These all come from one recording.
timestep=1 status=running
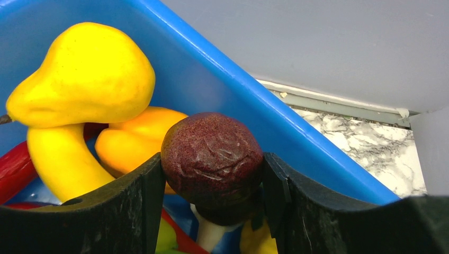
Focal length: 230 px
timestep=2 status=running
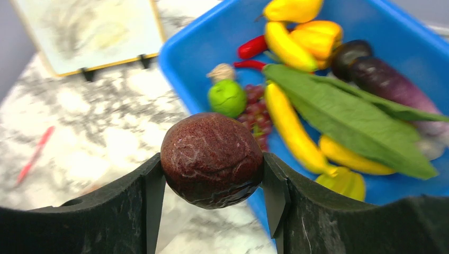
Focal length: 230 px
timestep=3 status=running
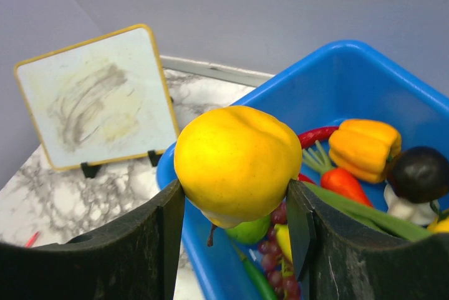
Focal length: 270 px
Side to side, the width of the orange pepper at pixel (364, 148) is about 7 centimetres.
